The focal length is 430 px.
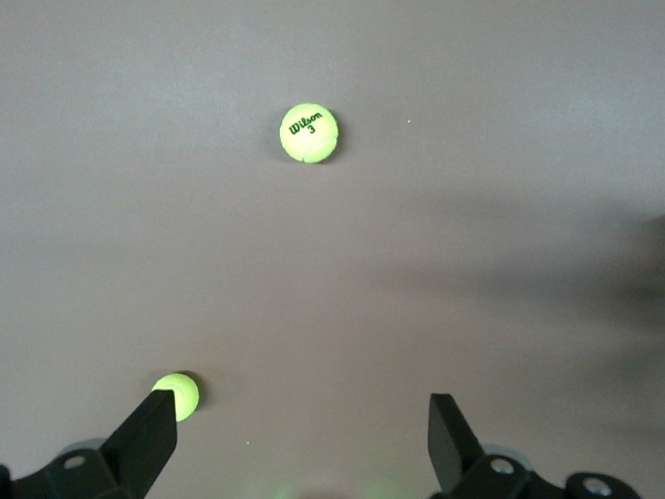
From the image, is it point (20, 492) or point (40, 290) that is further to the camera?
point (40, 290)

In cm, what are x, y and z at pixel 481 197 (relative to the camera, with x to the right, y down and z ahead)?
(19.1, -6.6, 54.9)

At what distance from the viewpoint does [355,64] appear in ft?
1.711

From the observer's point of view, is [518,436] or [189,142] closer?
[189,142]

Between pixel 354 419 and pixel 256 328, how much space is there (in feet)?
0.669

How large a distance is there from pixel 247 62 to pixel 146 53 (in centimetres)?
12.9

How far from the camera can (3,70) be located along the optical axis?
1.808 feet

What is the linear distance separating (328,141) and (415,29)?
17.0cm

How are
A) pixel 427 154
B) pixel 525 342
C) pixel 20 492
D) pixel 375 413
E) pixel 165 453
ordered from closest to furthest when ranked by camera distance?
pixel 20 492, pixel 165 453, pixel 427 154, pixel 525 342, pixel 375 413

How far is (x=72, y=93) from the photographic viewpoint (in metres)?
0.552

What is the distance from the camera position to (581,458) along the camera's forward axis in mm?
628

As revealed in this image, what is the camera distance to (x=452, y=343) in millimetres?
600

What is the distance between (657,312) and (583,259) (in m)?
0.129

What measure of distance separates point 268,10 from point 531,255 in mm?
451

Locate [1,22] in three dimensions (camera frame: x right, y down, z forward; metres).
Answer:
(-0.415, -0.285, 0.538)

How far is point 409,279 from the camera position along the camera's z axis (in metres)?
0.582

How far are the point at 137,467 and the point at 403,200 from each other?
0.476 m

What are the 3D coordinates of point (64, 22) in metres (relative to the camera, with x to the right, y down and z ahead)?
(-0.334, -0.283, 0.532)

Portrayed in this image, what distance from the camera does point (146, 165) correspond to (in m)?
0.569

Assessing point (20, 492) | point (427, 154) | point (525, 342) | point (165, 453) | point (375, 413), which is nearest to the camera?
point (20, 492)

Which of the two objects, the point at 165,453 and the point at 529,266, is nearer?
the point at 165,453

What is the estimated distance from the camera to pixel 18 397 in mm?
671

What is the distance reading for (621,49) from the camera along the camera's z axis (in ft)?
1.637
